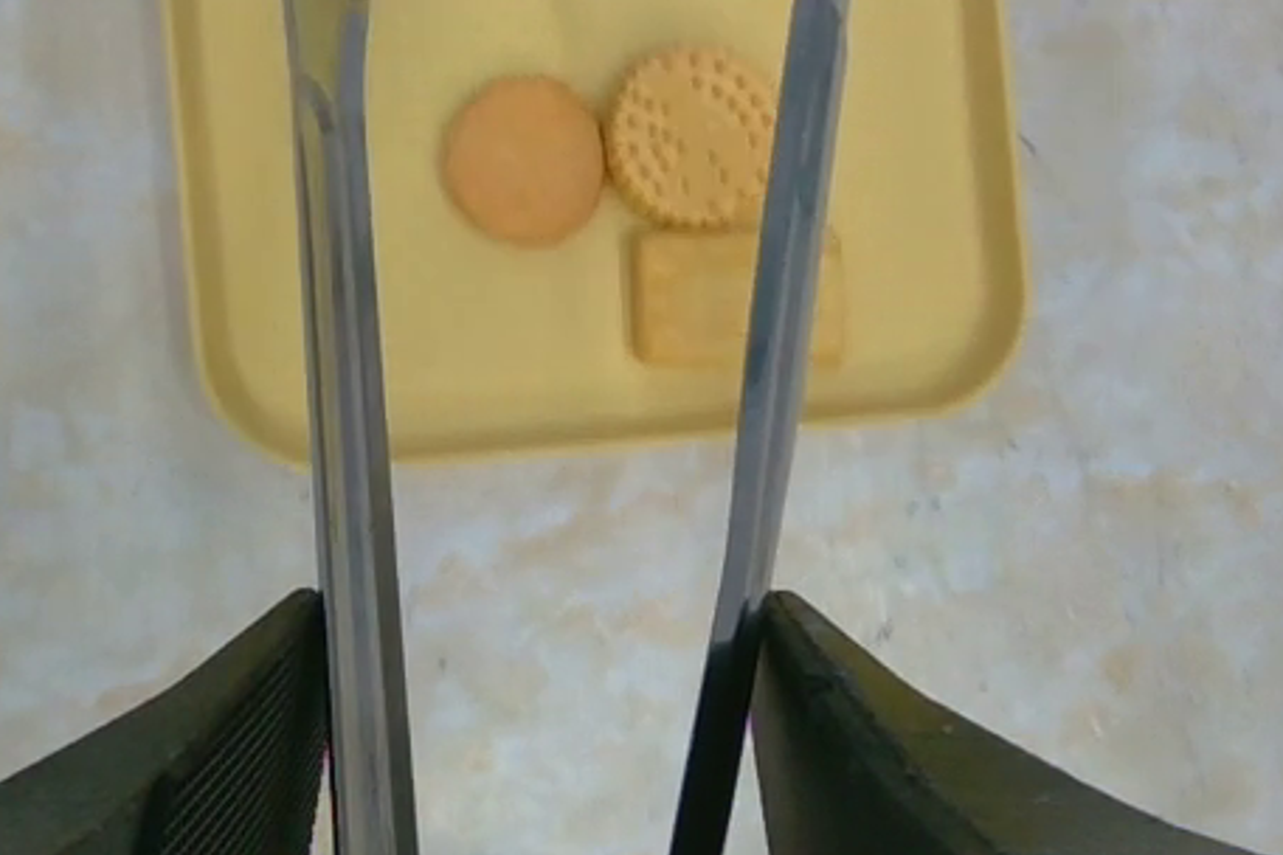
Compared to the plain round biscuit near column 524, row 156, which way vertically is the rectangular biscuit near column 696, row 299 in the image, down or up?
A: down
B: up
Answer: A
is the dotted round biscuit near column 690, row 136 more than 66 millimetres across
A: No
B: Yes
Answer: A
From this view, does the plain round biscuit near column 524, row 156 appear wider than 80 millimetres?
A: No
B: Yes
Answer: A
Starting from the dotted round biscuit near column 690, row 136, which way in the image do you go to reach the rectangular biscuit near column 696, row 299: up or down?
A: up
B: down
Answer: B
